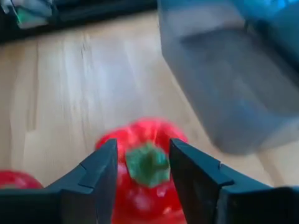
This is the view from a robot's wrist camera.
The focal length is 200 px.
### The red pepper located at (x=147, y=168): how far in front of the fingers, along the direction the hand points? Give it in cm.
About 1.9 cm.

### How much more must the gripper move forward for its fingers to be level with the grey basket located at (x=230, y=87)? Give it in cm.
About 13.1 cm.

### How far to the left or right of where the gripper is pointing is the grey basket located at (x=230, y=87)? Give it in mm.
Right 106 mm.

